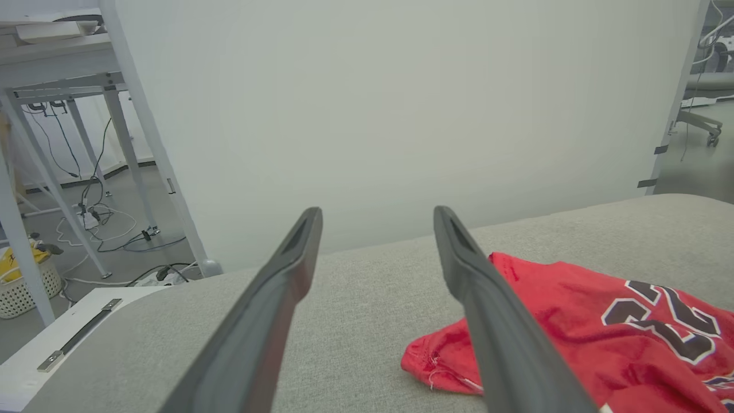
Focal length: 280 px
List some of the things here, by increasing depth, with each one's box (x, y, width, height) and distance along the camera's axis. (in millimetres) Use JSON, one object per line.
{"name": "red jersey", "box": [401, 252, 333, 161], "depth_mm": 208}
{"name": "white power strip", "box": [133, 271, 53, 16], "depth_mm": 979}
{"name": "white power strip", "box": [77, 212, 22, 17], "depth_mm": 1543}

